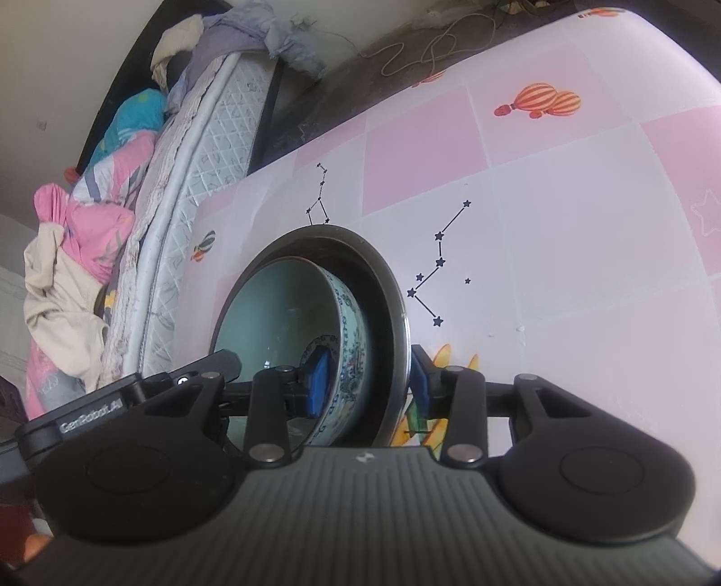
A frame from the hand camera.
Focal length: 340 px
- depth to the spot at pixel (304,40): 1.19 m
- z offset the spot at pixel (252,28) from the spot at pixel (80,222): 0.26 m
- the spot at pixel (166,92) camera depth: 1.15 m
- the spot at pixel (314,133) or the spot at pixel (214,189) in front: the spot at pixel (214,189)
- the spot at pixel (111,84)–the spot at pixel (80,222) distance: 1.22 m
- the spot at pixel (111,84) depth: 1.23 m
